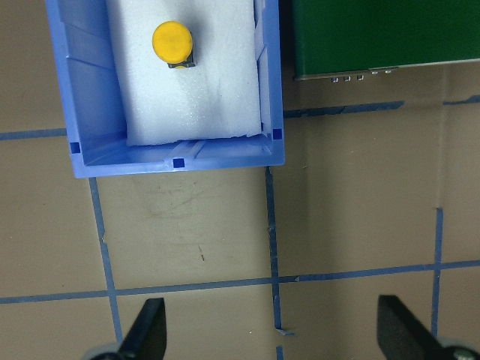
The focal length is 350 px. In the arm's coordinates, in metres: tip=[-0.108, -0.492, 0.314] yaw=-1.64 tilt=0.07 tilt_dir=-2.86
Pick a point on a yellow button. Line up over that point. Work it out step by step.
Yellow button: at (172, 43)
Spot straight below the gripper: (247, 182)
Gap right in the picture ≈ -0.073 m
Gap up in the picture ≈ 0.158 m
Picture right, in the arm's axes = (cos(yaw), sin(yaw)) = (cos(-1.64), sin(-1.64)) = (-0.069, -0.998)
Picture up, in the arm's axes = (-sin(yaw), cos(yaw)) = (0.998, -0.069)
Move = gap right · picture right + gap up · picture up = -0.073 · (-0.069, -0.998) + 0.158 · (0.998, -0.069) = (0.163, 0.062) m
Goal = tip + move = (-0.108, -0.492) + (0.163, 0.062) = (0.055, -0.430) m
Distance to move = √(0.163² + 0.062²) = 0.174 m
Lined up already (within 0.02 m)? 0.174 ≥ 0.02, so no
